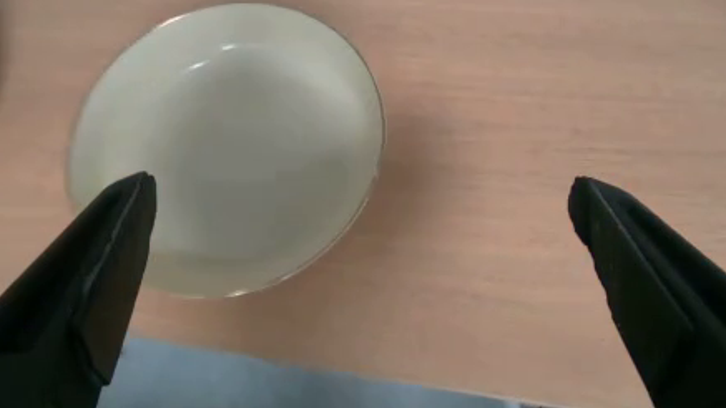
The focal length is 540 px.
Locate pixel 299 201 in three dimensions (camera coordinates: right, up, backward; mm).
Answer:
(-29, 1, -246)

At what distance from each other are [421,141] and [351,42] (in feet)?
0.23

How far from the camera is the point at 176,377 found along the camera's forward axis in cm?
98.6

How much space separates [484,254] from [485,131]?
6.0 cm

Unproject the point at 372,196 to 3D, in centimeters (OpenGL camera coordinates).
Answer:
(0.4, 0.3, -24.7)

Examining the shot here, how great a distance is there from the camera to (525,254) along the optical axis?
233 millimetres

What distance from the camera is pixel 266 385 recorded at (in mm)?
968

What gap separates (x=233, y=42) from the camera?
0.917 ft

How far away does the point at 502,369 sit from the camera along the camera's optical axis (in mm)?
216

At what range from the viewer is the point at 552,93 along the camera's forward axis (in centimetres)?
26.5

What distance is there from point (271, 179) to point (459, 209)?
0.09 meters

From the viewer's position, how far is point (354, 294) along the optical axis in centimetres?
22.9

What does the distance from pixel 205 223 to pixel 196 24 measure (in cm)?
10.1

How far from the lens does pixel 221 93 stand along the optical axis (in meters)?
0.27

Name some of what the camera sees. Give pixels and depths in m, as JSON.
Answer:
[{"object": "dish", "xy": [226, 148], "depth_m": 0.259}]
